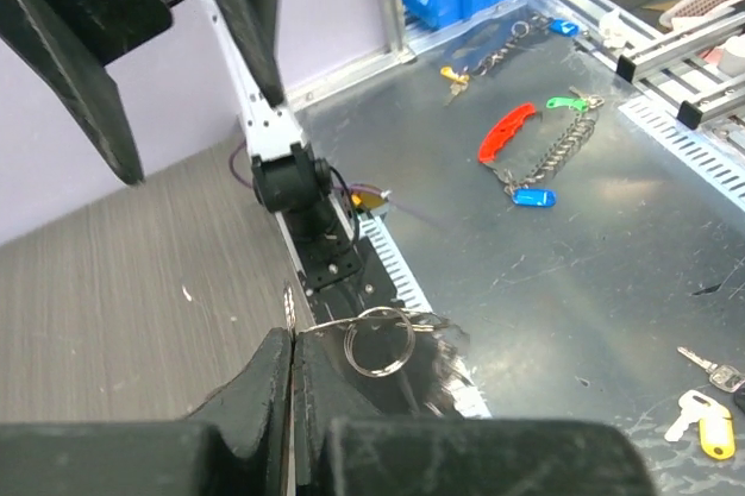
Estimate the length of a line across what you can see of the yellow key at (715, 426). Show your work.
Physical span ≈ 4.3 cm
Endpoints: (713, 407), (719, 459)
Span in the image = sqrt((719 - 713)^2 + (459 - 407)^2) = 52 px
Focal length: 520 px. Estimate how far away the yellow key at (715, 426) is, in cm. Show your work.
Distance = focal length * physical span / span in the image = 520 * 4.3 / 52 = 43.0 cm
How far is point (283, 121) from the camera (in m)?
0.556
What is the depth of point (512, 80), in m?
0.745
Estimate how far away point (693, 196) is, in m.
0.562
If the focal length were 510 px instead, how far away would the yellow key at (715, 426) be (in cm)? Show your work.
Distance = focal length * physical span / span in the image = 510 * 4.3 / 52 = 42.2 cm
